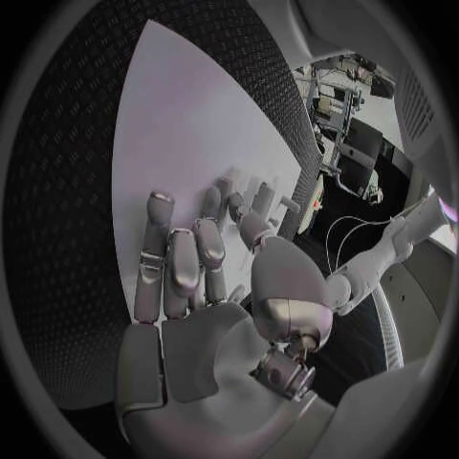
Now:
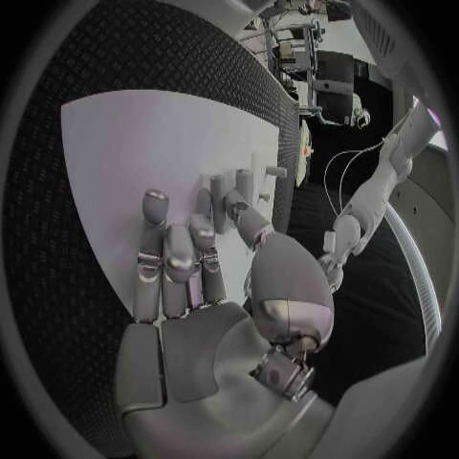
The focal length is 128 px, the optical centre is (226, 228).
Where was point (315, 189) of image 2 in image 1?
[314, 244]
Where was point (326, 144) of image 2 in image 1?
[335, 207]
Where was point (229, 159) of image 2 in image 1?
[254, 167]
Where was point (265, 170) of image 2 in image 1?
[280, 199]
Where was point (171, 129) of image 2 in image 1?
[218, 107]
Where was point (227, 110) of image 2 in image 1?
[266, 123]
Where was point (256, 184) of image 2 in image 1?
[271, 206]
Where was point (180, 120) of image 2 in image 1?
[228, 104]
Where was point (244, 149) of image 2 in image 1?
[269, 167]
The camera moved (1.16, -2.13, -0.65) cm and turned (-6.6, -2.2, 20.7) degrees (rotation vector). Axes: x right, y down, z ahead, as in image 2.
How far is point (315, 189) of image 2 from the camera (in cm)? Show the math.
Match in image 1: (314, 244)
Lens distortion: too large to triangulate
Depth by eye ≈ 177.3 cm
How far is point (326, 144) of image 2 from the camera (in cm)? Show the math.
Match in image 1: (335, 207)
Lens distortion: too large to triangulate
Depth by eye ≈ 160.2 cm
